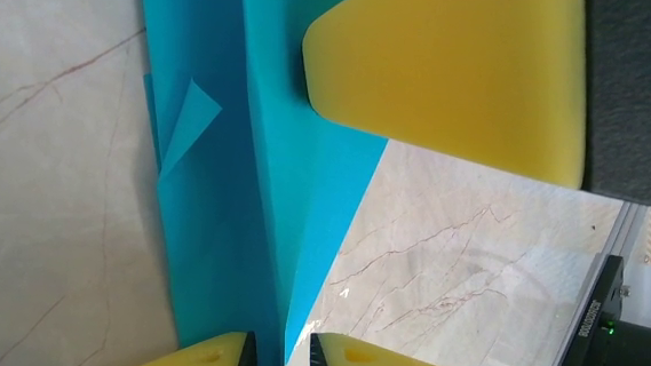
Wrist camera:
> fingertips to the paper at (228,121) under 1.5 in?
no
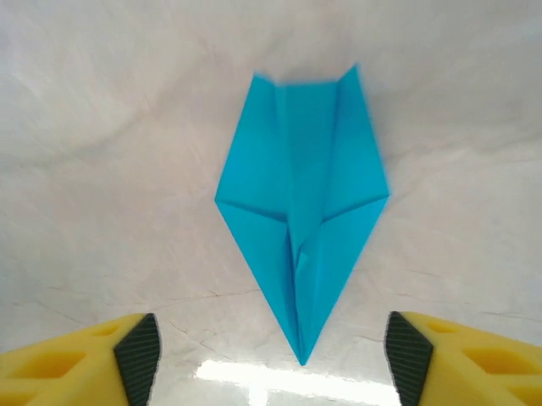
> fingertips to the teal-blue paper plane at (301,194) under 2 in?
no
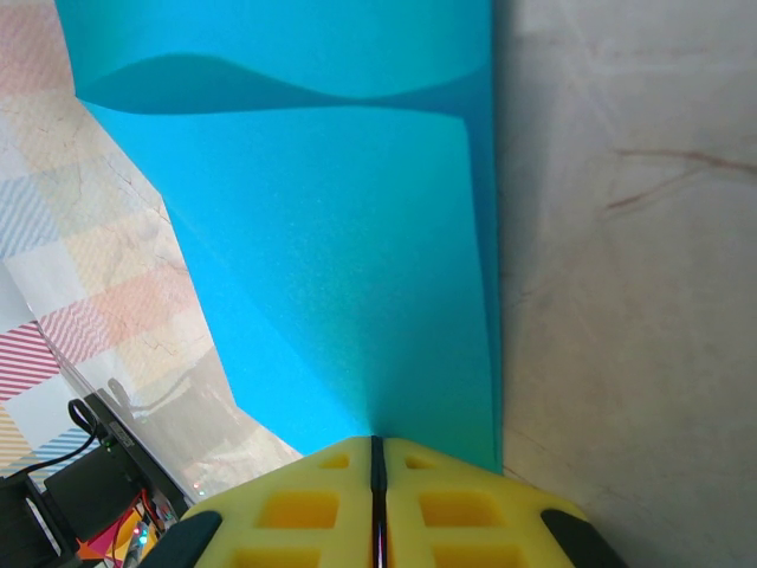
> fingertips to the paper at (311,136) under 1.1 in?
no
